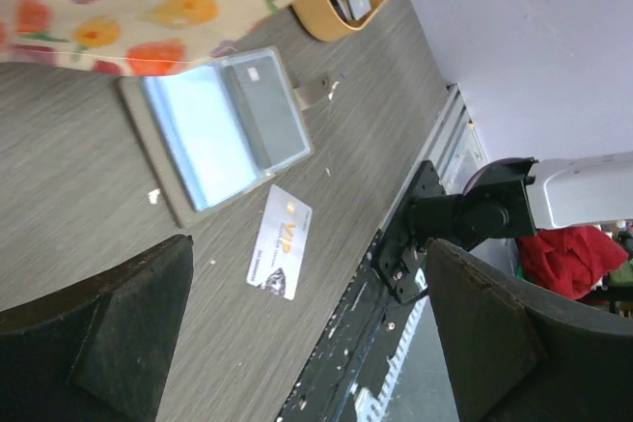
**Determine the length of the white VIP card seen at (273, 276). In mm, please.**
83 millimetres

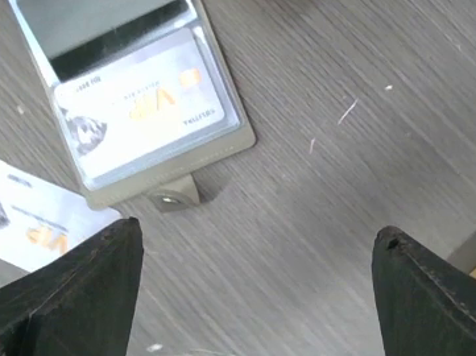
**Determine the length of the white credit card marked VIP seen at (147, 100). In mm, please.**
86 millimetres

